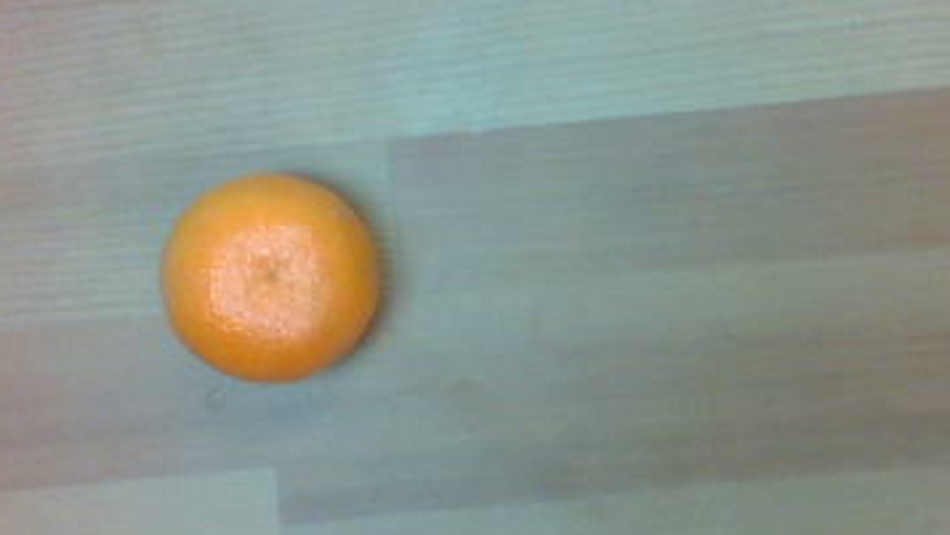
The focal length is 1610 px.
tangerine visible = Y
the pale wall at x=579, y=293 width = No pale wall visible
